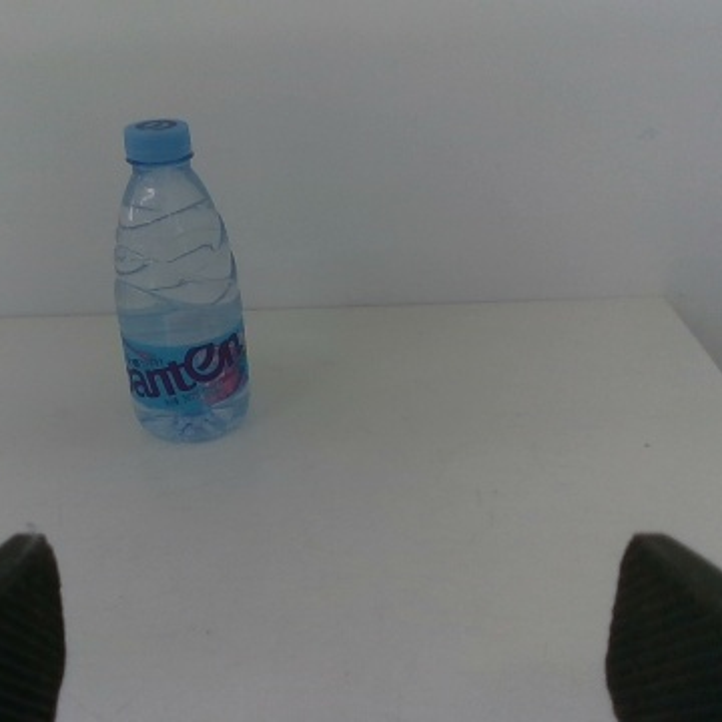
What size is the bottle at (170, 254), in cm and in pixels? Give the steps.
Actual size: about 16.9 cm
Edges: (150, 122), (200, 441)
Apparent size = sqrt((200 - 150)^2 + (441 - 122)^2) = 323 px
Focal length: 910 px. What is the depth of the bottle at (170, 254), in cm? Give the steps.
Depth = focal length * actual size / apparent size = 910 * 16.9 / 323 = 47.6 cm
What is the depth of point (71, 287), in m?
0.670
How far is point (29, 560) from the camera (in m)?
0.106
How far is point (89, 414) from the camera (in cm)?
53.2
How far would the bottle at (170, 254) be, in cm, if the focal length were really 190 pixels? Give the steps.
Depth = focal length * actual size / apparent size = 190 * 16.9 / 323 = 9.9 cm
